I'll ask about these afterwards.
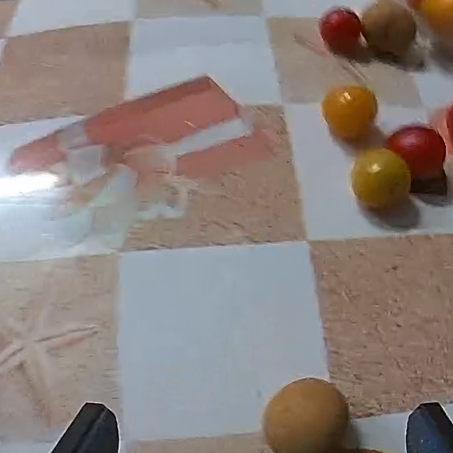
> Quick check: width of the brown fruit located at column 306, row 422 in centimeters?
Approximately 2.5 centimetres.
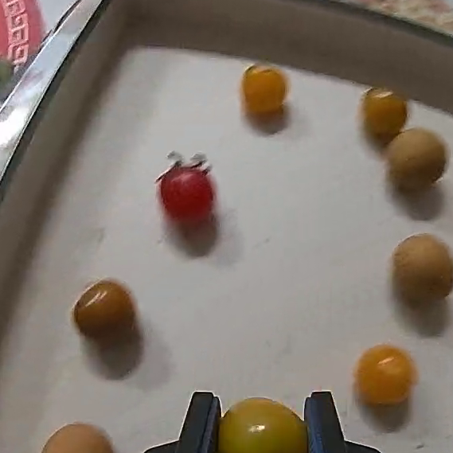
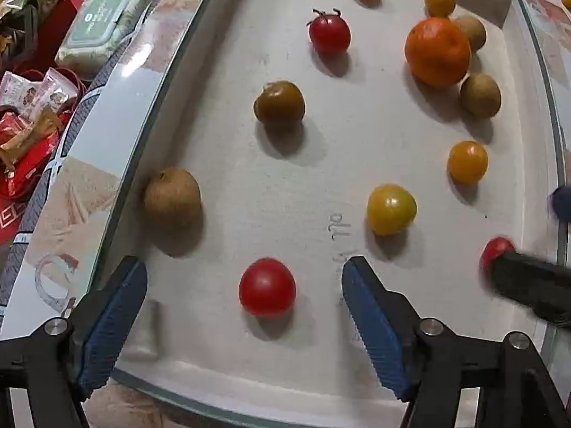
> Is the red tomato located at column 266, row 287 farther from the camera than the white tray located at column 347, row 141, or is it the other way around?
The white tray.
